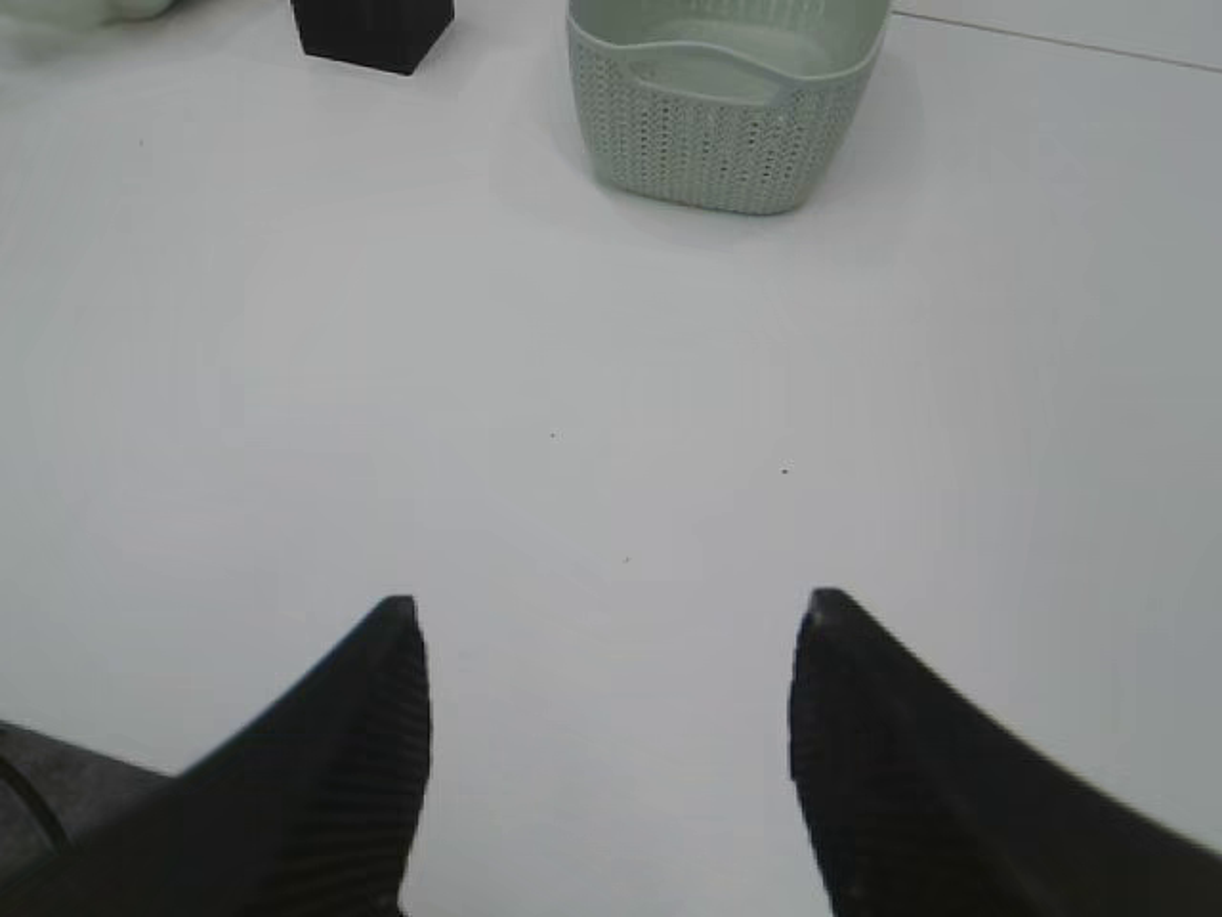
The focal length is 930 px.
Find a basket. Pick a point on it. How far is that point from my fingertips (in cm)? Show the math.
Where the fingertips would meet: pixel (606, 619), depth ~ 12.1 cm
Basket: pixel (726, 106), depth ~ 43.1 cm
Ahead = object depth - fingertip depth = 43.1 - 12.1 = 31.0 cm
Right of the fingertips ~ 5.2 cm
Down from the fingertips ~ -17.1 cm
Total distance = sqrt(ahead**2 + right**2 + down**2) = sqrt(31.0**2 + 5.2**2 + (-17.1)**2) = 35.8 cm
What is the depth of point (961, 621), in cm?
36.3
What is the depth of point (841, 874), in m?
0.101
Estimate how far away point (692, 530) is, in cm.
38.4
